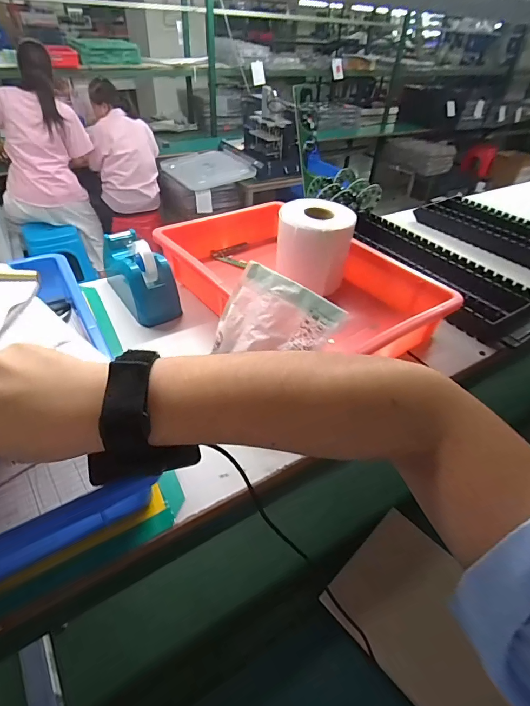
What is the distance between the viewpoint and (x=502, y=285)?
55.2cm

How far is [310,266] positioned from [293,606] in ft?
1.733

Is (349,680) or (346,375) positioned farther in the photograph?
(349,680)

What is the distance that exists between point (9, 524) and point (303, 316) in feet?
0.961

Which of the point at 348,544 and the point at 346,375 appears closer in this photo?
the point at 346,375

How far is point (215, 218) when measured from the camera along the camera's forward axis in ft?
2.007

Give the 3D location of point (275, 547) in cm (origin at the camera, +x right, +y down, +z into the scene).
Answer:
(1.7, 32.4, 63.0)

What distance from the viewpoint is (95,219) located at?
2.571m

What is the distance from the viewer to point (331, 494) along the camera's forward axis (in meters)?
0.589

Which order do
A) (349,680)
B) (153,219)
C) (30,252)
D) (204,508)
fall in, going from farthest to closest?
(153,219) > (30,252) > (349,680) > (204,508)

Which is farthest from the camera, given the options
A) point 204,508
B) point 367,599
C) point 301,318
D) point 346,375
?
point 367,599

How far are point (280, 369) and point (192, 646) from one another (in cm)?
57.8

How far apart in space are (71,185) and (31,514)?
2576 mm

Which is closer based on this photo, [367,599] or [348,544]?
[348,544]

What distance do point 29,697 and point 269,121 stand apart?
2771 millimetres

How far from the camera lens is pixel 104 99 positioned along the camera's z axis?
227.0cm

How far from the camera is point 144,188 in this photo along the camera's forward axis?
2.473 metres

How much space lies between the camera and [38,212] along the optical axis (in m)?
2.280

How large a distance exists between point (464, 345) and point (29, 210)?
2.566 metres

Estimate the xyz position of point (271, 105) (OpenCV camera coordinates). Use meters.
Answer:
(0.040, -1.574, 2.406)

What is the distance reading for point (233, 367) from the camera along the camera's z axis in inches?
8.83

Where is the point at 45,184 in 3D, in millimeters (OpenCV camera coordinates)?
(-1240, -951, 2134)

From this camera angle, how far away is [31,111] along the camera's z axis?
6.590ft
